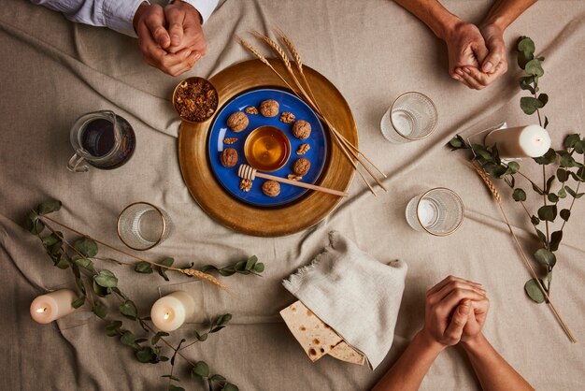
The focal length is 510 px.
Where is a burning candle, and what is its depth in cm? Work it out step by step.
Pixel: (520, 141)
Edge pixels: (485, 141), (549, 141)
Apparent size = 549 − 485 = 64 px
True size ≈ 11.3 cm
Distance from the camera = focal length × true size / apparent size = 510 × 11.3 / 64 = 90.0 cm
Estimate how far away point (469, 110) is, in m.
0.976
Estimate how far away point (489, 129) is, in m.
0.956
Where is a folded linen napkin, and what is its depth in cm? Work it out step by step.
Pixel: (352, 296)
Edge pixels: (318, 255), (392, 340)
Apparent size = √((392 − 318)² + (340 − 255)²) = 113 px
True size ≈ 20.2 cm
Distance from the camera = focal length × true size / apparent size = 510 × 20.2 / 113 = 91.2 cm
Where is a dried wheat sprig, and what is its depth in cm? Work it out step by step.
Pixel: (138, 258)
Edge pixels: (39, 217), (226, 286)
Apparent size = √((226 − 39)² + (286 − 217)²) = 199 px
True size ≈ 35.1 cm
Distance from the camera = focal length × true size / apparent size = 510 × 35.1 / 199 = 90.0 cm
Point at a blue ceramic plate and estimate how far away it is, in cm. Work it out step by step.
Pixel: (260, 121)
Edge pixels: (209, 161), (323, 130)
Apparent size = √((323 − 209)² + (161 − 130)²) = 118 px
True size ≈ 21.9 cm
Distance from the camera = focal length × true size / apparent size = 510 × 21.9 / 118 = 94.7 cm
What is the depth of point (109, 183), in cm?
94.6
